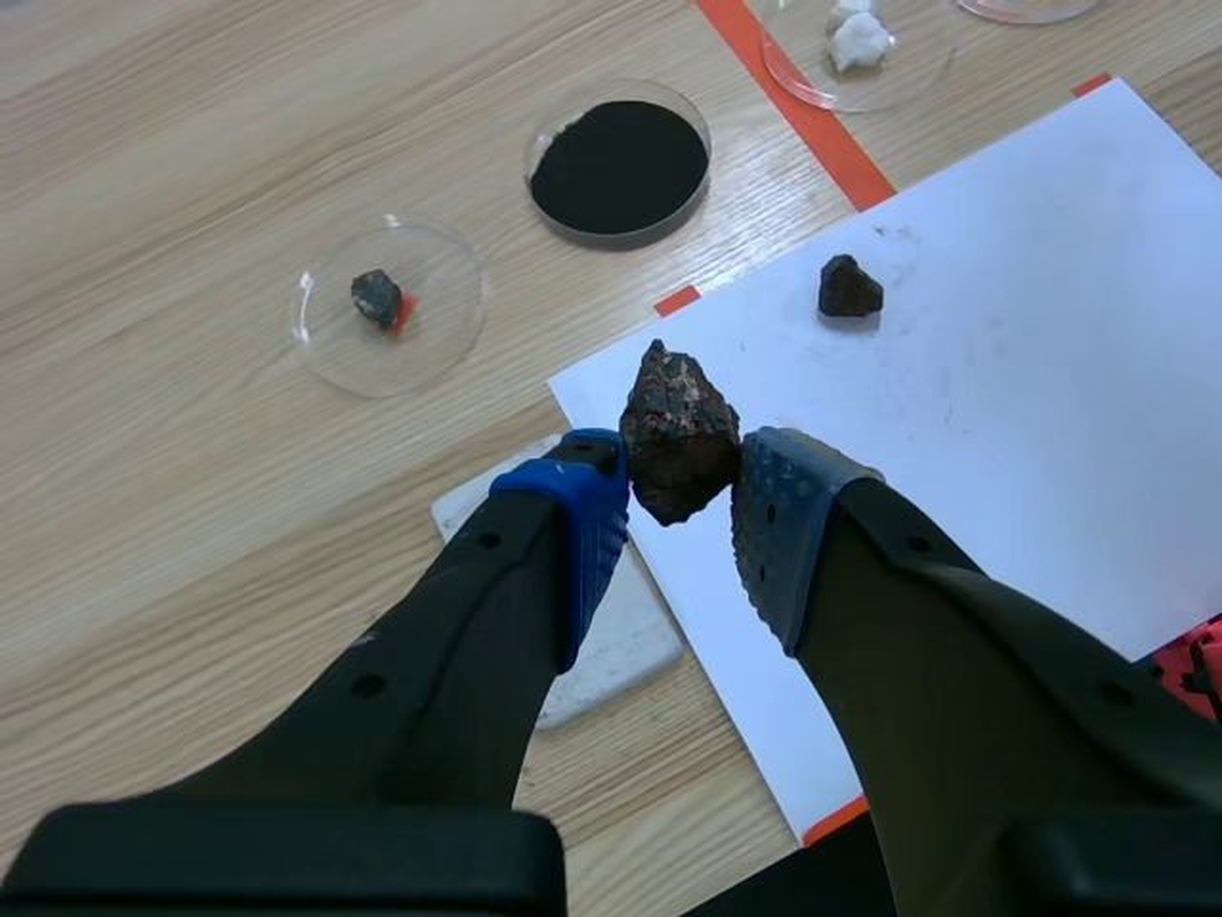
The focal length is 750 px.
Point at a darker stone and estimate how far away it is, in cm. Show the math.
Location: (850, 295)
Endpoints: (821, 285), (881, 285)
Size in the image = 881 − 821 = 60 px
Physical size ≈ 2.4 cm
Depth = focal length × physical size / size in the image = 750 × 2.4 / 60 = 30.0 cm
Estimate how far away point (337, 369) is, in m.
0.34
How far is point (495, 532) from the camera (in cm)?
10.3
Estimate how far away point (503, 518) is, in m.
0.11
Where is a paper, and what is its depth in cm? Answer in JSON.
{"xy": [1033, 386], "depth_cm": 30.2}
